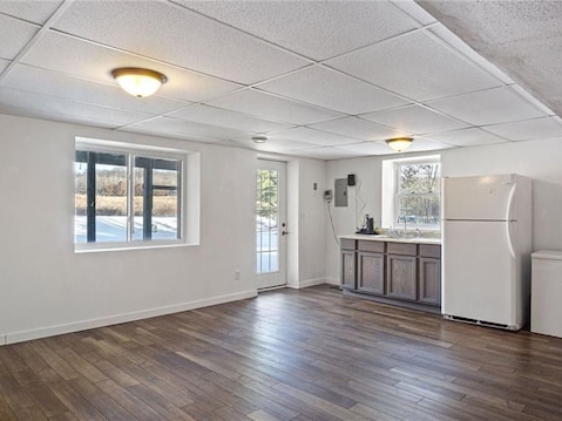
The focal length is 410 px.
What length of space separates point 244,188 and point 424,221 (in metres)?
2.68

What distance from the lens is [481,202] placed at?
4593 millimetres

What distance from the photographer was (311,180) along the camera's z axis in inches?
274

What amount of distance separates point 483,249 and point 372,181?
2.30m

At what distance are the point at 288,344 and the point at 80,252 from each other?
2397 millimetres

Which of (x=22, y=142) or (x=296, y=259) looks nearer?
(x=22, y=142)

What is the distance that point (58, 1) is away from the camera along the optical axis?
1740 mm

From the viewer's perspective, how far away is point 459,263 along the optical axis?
15.6 feet

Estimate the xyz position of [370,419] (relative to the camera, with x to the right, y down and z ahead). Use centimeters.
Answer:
(55, 128, 253)

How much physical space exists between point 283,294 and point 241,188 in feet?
5.67

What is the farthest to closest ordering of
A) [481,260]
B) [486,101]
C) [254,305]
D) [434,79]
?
[254,305] → [481,260] → [486,101] → [434,79]

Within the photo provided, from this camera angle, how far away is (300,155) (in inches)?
258

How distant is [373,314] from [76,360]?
3289mm

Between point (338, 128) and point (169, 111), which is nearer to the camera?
point (169, 111)

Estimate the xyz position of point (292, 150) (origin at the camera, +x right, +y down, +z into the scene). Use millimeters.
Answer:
(172, -878, 6033)

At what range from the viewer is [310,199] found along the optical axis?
6.95 m

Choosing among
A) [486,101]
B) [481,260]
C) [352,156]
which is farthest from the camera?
[352,156]

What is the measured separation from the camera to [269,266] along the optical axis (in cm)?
663

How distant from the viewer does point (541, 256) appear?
14.1ft

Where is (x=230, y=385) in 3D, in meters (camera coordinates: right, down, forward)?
(-0.37, 1.28, 3.01)

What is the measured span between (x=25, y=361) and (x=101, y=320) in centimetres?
107

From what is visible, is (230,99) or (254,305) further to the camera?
(254,305)

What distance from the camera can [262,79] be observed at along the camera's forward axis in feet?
8.89
